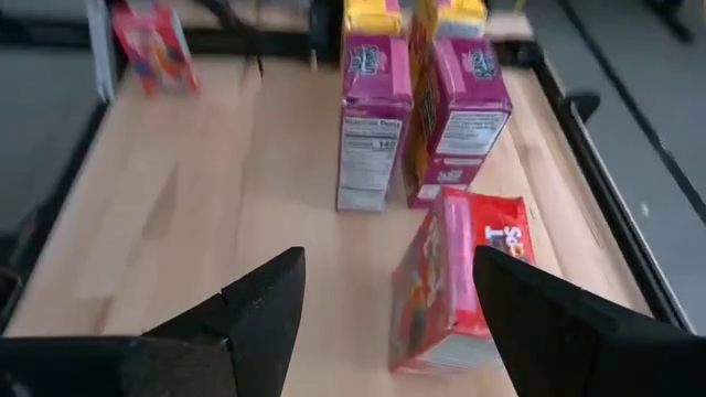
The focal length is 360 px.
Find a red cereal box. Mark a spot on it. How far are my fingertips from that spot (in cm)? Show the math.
Where the fingertips would meet: pixel (390, 259), depth ≈ 10.9 cm
Red cereal box: pixel (146, 22), depth ≈ 47.1 cm
Forward = object depth - fingertip depth = 47.1 - 10.9 = 36.2 cm
Right of the fingertips ≈ -29.1 cm
Down from the fingertips ≈ -25.4 cm
Straight-line distance = sqrt(forward^2 + right^2 + down^2) = sqrt(36.2^2 + (-29.1)^2 + (-25.4)^2) = 52.9 cm
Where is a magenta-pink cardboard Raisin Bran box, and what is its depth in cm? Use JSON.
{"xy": [376, 109], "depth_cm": 21.1}
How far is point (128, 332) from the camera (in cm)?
37.0
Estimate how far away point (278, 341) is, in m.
0.080
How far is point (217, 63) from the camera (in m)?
0.618
